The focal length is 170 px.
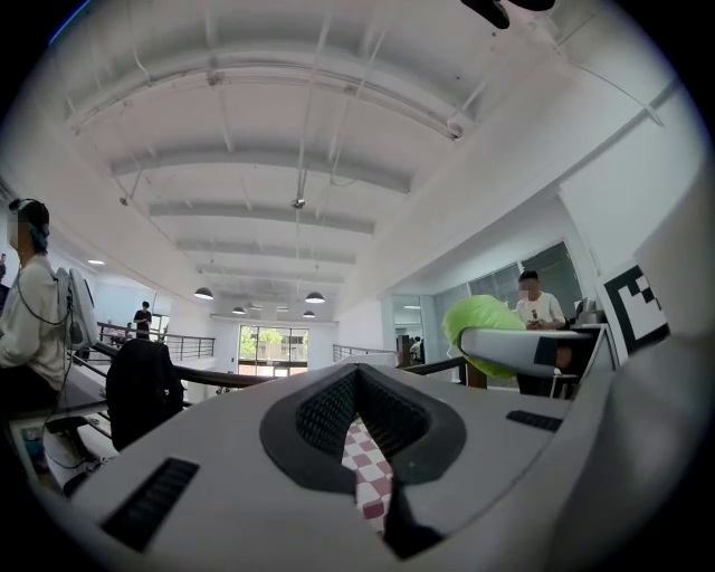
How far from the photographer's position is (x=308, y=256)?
4416 mm

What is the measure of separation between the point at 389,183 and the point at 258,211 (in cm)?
246.3

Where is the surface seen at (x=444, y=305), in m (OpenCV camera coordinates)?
(2.129, 0.517, 3.784)

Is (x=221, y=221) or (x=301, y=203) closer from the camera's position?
(x=301, y=203)

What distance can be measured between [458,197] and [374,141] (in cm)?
118.0

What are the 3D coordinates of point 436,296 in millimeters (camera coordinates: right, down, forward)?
(2040, 316, 4036)

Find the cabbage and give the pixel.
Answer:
[480, 318]

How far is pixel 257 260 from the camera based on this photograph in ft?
14.769

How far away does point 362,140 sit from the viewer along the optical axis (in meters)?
1.649

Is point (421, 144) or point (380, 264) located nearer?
point (421, 144)

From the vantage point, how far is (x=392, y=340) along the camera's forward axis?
3.436 metres

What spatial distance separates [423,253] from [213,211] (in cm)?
381.9

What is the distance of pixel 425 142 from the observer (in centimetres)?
160.0

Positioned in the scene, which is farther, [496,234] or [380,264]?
[380,264]

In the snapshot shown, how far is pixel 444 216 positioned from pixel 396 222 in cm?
111.1

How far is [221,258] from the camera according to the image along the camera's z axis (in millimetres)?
4184

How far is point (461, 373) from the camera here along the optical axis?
3.790 ft

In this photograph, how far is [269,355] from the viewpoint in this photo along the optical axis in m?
6.561
